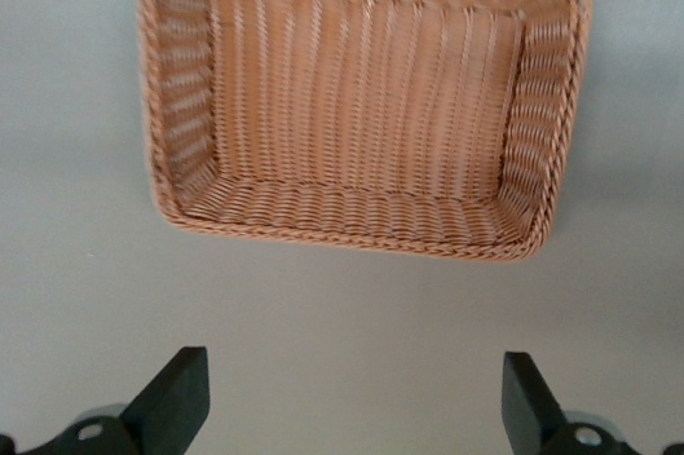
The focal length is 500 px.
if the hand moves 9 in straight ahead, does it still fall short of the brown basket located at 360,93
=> Yes.
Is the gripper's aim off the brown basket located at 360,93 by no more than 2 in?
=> No.
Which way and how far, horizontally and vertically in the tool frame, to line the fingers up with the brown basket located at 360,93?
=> Left 0.6 in, up 4.8 in.
